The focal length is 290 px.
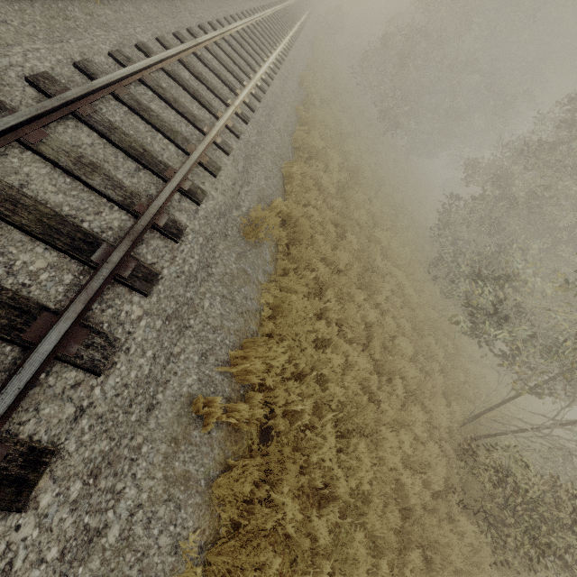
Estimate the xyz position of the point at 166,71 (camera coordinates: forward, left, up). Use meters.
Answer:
(5.93, 2.51, 4.45)

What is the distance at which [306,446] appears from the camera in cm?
452

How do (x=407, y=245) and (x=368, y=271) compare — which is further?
(x=407, y=245)

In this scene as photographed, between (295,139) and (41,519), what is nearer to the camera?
(41,519)

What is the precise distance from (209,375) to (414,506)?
4.80m

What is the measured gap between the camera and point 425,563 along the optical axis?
5.18 metres

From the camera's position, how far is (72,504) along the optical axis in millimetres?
2178

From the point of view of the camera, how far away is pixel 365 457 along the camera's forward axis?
15.6ft

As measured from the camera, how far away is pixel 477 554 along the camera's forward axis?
18.3 feet

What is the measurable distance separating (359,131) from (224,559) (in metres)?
21.7

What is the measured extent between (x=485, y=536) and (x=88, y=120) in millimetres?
10097

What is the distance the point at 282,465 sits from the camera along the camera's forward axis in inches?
151

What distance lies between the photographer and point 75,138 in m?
3.73

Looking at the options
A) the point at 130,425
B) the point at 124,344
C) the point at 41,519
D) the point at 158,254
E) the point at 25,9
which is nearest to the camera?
the point at 41,519

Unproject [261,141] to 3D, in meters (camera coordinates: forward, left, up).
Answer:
(7.93, 0.73, 4.05)

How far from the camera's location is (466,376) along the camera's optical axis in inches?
405

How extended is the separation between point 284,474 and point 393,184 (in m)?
19.0

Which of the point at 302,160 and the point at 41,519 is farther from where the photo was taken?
the point at 302,160

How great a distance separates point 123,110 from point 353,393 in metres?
6.44

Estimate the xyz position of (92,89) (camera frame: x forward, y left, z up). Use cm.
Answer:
(401, 273, 276)

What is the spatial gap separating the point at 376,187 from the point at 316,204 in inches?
334

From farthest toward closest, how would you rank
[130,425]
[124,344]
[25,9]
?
1. [25,9]
2. [124,344]
3. [130,425]

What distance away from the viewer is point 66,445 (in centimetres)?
229
